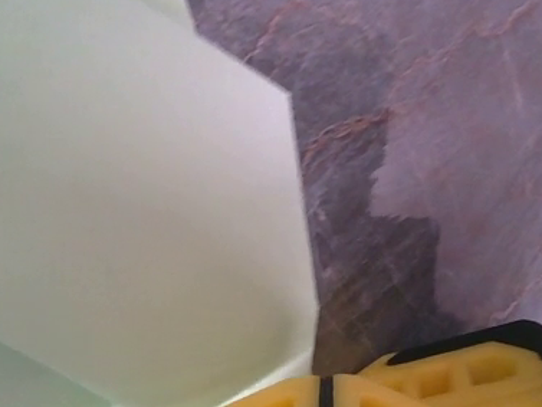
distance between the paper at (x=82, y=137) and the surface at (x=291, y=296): 2 in.
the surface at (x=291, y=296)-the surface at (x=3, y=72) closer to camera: The surface at (x=3, y=72).
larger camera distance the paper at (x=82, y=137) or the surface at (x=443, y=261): The surface at (x=443, y=261).
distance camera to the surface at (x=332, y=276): 5 in.
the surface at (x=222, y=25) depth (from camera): 4 in.
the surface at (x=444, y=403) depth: 4 in.
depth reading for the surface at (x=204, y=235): 4 in.
